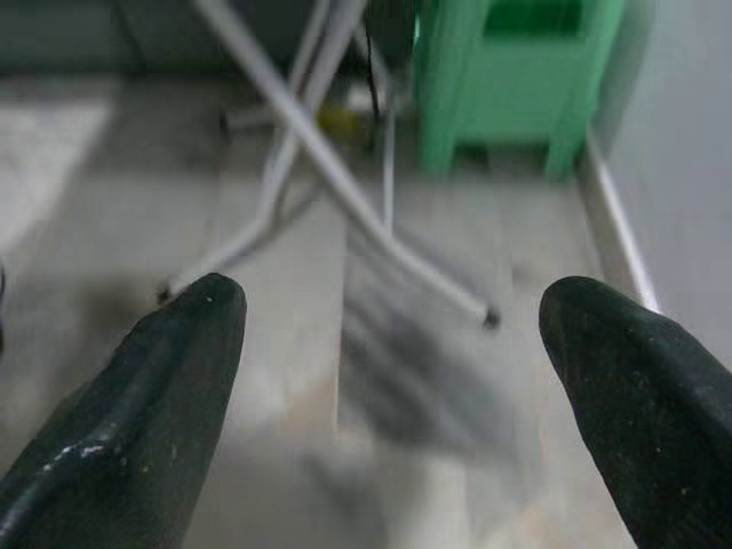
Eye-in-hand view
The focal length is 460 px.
- Which is closer to where the photo was taken from, the spot at (352, 197) or the green plastic stool seen at (515, 70)?
- the spot at (352, 197)
- Checking: how far is the spot at (340, 340) from my camera right now?
- 819mm
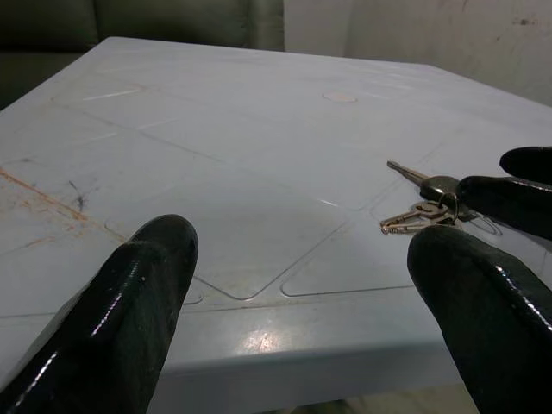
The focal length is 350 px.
- Which is closer to where the photo was taken from, the spot at (520, 329) or the keys seen at (420, 212)?
- the spot at (520, 329)
- Checking: how far is the spot at (490, 83) from my camera right now?
- 927mm
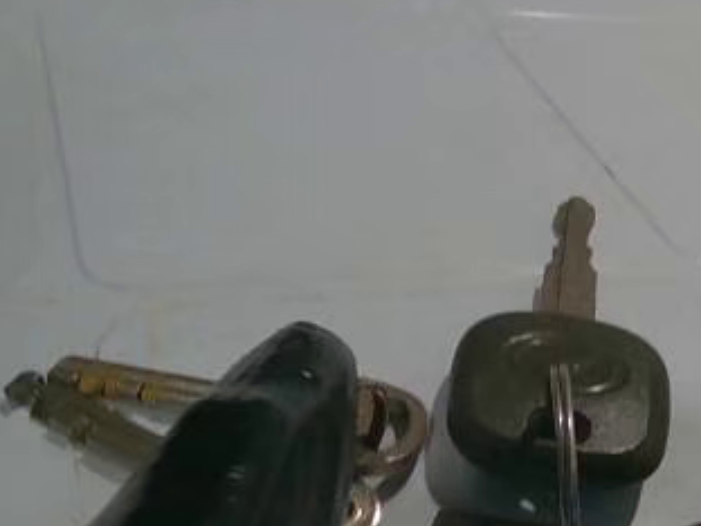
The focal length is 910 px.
- Checking: how far is the black-headed key seen at (556, 392) from my camera right now?
- 125mm
